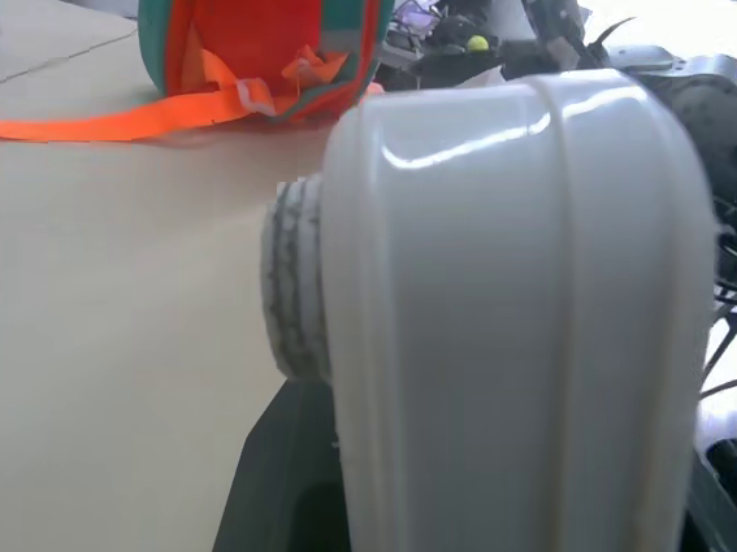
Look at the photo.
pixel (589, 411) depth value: 5.7 centimeters
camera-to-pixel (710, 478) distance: 6.3 centimeters
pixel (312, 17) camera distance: 36.0 centimeters
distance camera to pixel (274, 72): 38.2 centimeters
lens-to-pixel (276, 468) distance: 6.1 centimeters
